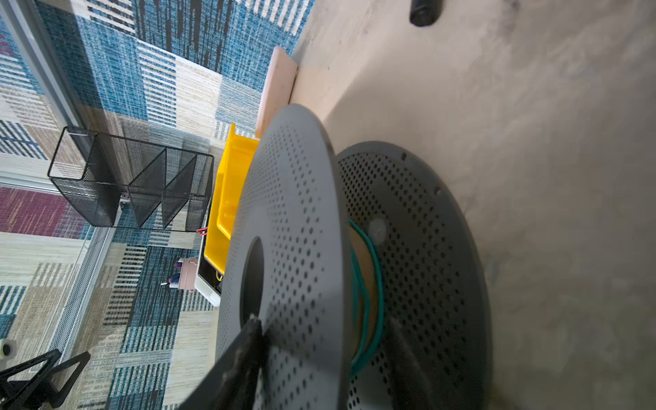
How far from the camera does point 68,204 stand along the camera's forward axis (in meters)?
0.786

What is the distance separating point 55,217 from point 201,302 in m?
0.531

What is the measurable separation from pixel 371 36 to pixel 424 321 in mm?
196

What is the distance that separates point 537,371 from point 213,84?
1.964 feet

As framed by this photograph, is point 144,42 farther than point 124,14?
Yes

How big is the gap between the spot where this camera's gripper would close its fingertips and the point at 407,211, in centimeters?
6.8

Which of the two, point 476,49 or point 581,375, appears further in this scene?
point 476,49

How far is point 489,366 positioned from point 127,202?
3.622ft

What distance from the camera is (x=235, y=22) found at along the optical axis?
397mm

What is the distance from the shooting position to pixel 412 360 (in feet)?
0.234

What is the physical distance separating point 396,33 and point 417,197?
0.382ft

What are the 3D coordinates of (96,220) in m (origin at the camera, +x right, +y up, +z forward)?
(-0.675, -0.052, 0.684)

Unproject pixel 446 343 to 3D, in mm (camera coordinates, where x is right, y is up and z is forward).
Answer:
(48, -53, 92)

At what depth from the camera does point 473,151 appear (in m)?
0.101

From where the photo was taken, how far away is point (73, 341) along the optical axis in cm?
64.4

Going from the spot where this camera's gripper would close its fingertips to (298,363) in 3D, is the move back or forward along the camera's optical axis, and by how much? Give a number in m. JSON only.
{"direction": "back", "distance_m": 0.027}

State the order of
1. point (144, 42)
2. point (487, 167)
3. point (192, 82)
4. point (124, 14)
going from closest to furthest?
point (487, 167) → point (124, 14) → point (144, 42) → point (192, 82)

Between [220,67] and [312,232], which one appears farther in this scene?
[220,67]

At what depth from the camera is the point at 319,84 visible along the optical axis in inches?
10.63

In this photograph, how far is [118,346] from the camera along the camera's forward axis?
720 millimetres

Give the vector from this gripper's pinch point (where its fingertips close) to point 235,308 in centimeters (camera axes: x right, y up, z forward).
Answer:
(-5.9, -1.7, 6.2)

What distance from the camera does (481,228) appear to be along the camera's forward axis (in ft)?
0.305

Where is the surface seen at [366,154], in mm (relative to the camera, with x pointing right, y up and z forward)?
(29, 30, 159)

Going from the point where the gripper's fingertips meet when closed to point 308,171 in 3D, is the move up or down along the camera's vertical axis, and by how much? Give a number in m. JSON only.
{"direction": "up", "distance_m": 0.061}

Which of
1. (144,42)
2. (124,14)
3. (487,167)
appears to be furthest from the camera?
(144,42)

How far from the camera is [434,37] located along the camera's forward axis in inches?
5.10

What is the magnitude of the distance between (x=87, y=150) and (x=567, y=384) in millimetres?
841
